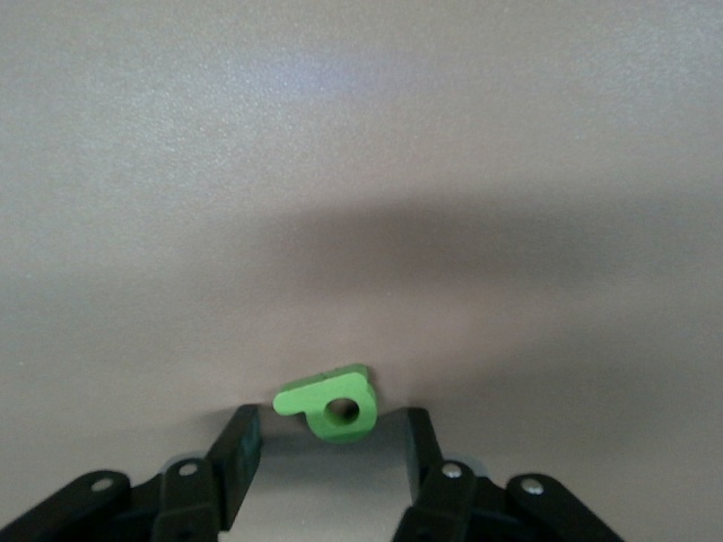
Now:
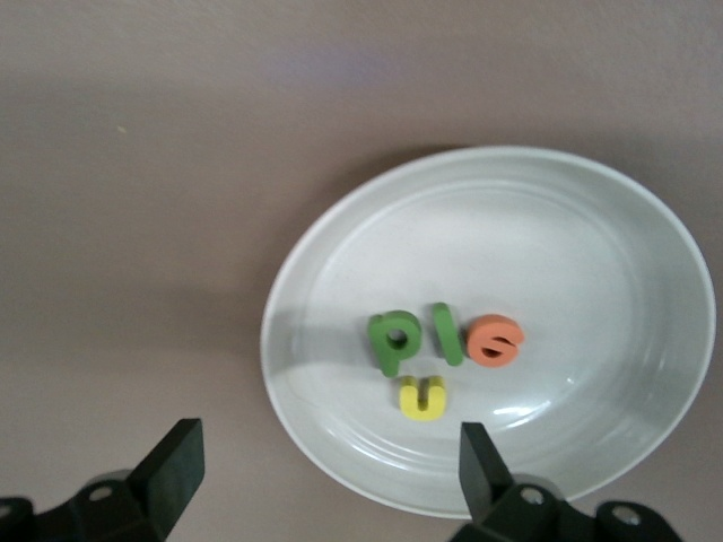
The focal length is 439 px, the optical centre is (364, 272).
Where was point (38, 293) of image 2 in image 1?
[703, 259]
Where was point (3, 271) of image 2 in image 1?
[655, 235]
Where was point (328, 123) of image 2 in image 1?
out of view
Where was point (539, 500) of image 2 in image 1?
on the gripper
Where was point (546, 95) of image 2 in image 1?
out of view
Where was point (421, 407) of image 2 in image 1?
out of view
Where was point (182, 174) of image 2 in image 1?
out of view
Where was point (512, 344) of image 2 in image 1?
out of view
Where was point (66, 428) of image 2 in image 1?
[689, 504]
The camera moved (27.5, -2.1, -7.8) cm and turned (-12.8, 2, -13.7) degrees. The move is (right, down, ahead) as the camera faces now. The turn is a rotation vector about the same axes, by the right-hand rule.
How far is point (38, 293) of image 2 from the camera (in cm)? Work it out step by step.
In image 1: (703, 259)
Lens distortion: small
Corrected for the turn = (703, 259) rotated by (12.8, -2, 13.7) degrees = (688, 240)
Parallax in x = 688 − 38 = 650 px
Pixels from centre = 688 − 364 = 324 px
Depth = (focal length × move right − pixels from centre × move ahead) / parallax = (439 × 27.5 − 324 × (-7.8)) / 650 = (12072.5 − (-2527.2)) / 650 = 14599.7 / 650 = 22.5 cm
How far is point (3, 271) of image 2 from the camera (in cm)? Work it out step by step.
In image 1: (655, 235)
Lens distortion: small
Corrected for the turn = (655, 235) rotated by (12.8, -2, 13.7) degrees = (653, 206)
Parallax in x = 653 − 3 = 650 px
Pixels from centre = 653 − 364 = 289 px
Depth = (focal length × move right − pixels from centre × move ahead) / parallax = (439 × 27.5 − 289 × (-7.8)) / 650 = (12072.5 − (-2254.2)) / 650 = 14326.7 / 650 = 22.0 cm
